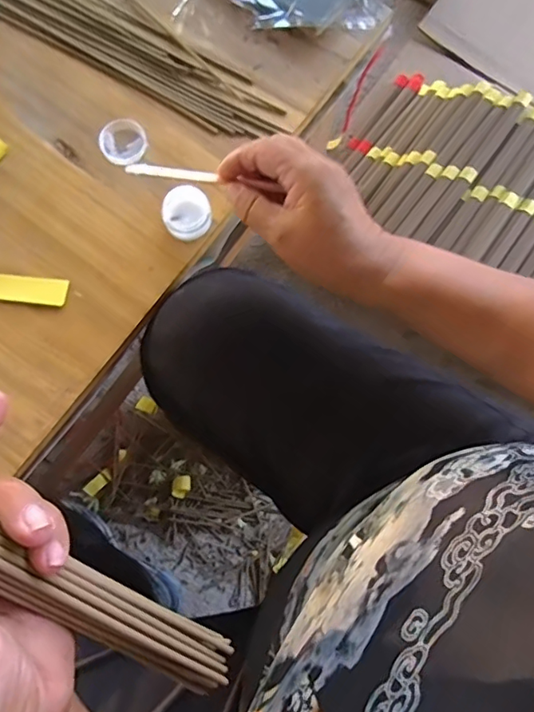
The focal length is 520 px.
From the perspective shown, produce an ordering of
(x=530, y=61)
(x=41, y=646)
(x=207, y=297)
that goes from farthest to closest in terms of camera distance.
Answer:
1. (x=530, y=61)
2. (x=207, y=297)
3. (x=41, y=646)

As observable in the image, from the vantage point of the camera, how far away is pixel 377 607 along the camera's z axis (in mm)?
225

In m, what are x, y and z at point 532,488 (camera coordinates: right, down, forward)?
(0.113, 0.057, 0.227)

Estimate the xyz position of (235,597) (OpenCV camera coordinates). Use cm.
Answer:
(-4.7, 35.4, 75.2)

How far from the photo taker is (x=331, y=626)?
0.233 meters

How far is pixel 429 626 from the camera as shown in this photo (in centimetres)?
20.3

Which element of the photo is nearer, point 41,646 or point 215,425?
point 41,646

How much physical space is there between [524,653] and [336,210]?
235 mm

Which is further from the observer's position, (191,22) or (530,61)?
(530,61)

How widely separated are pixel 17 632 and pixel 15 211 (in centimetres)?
34.0

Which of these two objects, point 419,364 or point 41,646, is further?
point 419,364

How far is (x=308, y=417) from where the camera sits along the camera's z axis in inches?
15.47

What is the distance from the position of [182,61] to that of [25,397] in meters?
0.309

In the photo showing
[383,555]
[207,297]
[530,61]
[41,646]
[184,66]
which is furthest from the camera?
[530,61]

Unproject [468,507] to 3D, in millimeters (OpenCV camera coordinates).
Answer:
(89, 67, 233)

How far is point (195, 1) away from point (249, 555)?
67.8 centimetres

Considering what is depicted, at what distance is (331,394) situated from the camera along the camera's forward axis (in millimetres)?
394

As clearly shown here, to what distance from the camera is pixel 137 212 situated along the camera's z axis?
41.7cm

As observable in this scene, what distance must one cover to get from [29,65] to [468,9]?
0.819 meters

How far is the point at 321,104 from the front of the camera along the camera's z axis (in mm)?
447

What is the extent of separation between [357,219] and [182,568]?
620 mm

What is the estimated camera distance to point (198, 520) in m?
0.769

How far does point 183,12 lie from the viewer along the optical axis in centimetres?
44.3
